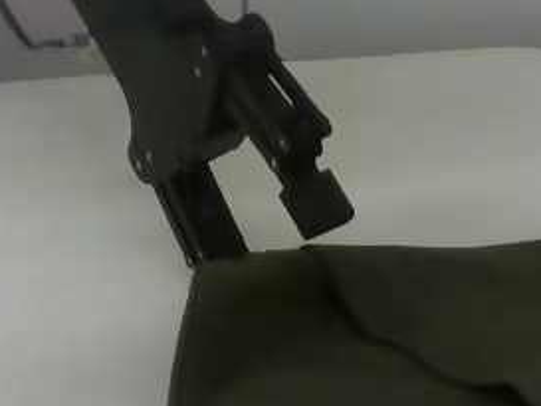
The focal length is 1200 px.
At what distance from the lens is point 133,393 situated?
0.404 m

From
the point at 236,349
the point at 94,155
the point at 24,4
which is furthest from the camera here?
the point at 24,4

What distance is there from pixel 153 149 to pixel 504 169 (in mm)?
226

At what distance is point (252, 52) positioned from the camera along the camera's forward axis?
16.43 inches

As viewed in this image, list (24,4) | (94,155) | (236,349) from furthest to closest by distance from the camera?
1. (24,4)
2. (94,155)
3. (236,349)

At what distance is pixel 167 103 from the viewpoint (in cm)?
43.3

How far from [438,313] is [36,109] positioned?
0.321 meters

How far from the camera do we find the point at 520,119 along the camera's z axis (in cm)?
68.1

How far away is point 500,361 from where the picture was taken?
42.2 cm

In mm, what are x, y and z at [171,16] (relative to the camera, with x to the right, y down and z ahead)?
(-35, -66, 422)

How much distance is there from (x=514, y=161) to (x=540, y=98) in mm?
121

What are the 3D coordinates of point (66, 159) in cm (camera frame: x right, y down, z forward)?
(-10.4, -2.2, 61.0)

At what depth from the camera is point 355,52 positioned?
0.859 metres

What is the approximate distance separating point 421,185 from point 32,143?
205 millimetres

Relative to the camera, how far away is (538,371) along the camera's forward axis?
416 millimetres

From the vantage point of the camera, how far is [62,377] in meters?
0.412

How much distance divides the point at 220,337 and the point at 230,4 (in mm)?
432

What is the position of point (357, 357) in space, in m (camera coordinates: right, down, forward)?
(0.031, 0.054, 0.422)

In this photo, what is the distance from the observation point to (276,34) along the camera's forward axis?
83.8 cm

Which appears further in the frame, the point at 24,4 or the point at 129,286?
the point at 24,4

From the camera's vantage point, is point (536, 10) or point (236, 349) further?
point (536, 10)

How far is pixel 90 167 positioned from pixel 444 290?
0.701ft

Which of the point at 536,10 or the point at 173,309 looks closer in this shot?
the point at 173,309
